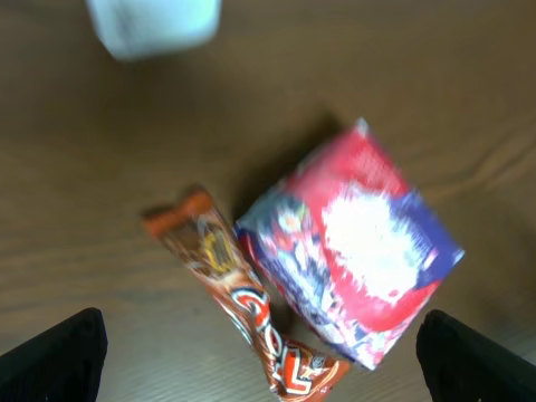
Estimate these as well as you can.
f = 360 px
How far does the TCP still need to travel forward to reach the level of the long red snack wrapper? Round it. Approx. 15 centimetres.
Is the gripper more to the left than the long red snack wrapper is? No.
